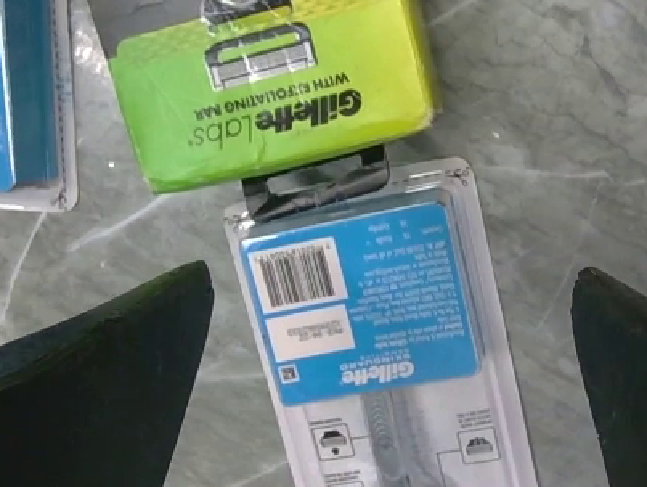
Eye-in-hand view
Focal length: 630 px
From the camera, how far is point (437, 312)? In centimetres, please.
23.7 cm
Based on this photo, what's the distance between point (467, 331) and point (333, 102)? In centimetres, please.
10.2 cm
Not the pixel distance, the real one: how far is point (98, 95) from point (580, 298)? In centimetres, please.
21.0 cm
Where along the depth axis is point (580, 298), counting from the camera? In centimetres, please.
13.6 cm
What distance separates point (44, 108) from the camera? In centimetres, please.
26.6 cm
Point (98, 95) is it farther from camera than point (333, 102)?
yes
what depth is point (467, 331) at
In centimetres, please.
23.7 cm
Distance between point (44, 108) and point (437, 312) please
In centimetres, please.
17.7 cm
